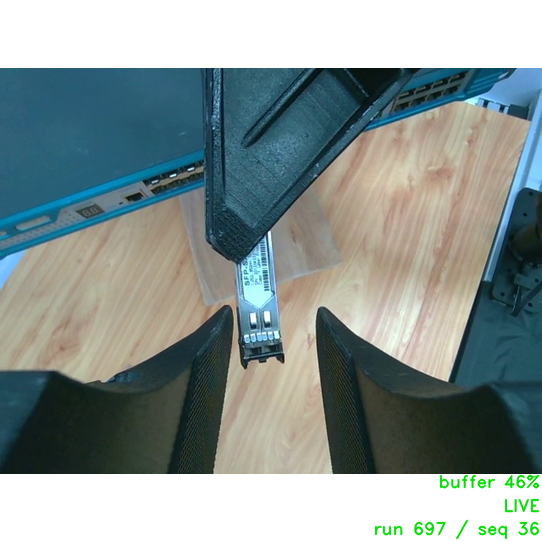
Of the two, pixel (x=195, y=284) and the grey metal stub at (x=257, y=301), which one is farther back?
The more distant is pixel (x=195, y=284).

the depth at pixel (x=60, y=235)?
Somewhere near 26.7 cm.

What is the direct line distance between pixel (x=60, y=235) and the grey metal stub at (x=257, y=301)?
Roughly 23.2 cm in a straight line.

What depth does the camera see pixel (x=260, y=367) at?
Looks like 48.9 cm.

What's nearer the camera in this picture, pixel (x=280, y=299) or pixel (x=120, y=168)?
pixel (x=120, y=168)

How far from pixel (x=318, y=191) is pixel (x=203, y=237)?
Best guess: 20.7 cm.

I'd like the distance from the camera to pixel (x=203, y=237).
Estimated at 53.6 cm.

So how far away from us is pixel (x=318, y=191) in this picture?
Looks like 55.8 cm.

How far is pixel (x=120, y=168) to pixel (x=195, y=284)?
It comes to 31.0 cm.

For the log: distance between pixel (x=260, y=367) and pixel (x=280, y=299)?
~10.7 cm

